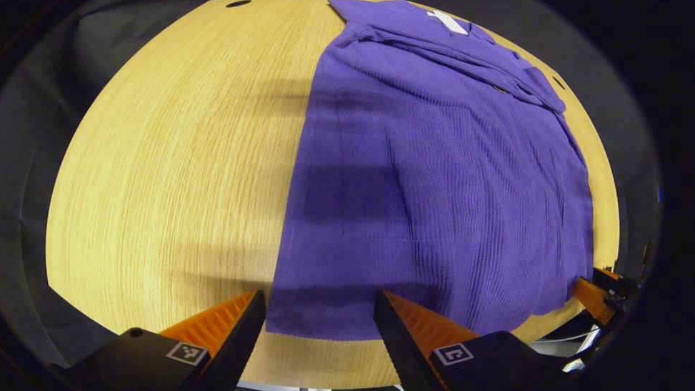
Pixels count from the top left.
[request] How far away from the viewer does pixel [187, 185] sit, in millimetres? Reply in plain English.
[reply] Measured from the camera, pixel [187, 185] is 143 mm away.
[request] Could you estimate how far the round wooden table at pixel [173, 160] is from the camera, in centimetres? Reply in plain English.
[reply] The distance from the camera to the round wooden table at pixel [173, 160] is 14.7 cm.
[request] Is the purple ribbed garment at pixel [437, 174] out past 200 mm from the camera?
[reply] No.
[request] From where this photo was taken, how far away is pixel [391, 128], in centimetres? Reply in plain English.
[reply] Looking through the camera, pixel [391, 128] is about 17.5 cm away.
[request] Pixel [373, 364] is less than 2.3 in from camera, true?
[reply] No.
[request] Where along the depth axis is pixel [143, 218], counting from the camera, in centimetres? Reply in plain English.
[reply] Pixel [143, 218] lies at roughly 12.8 cm from the camera.
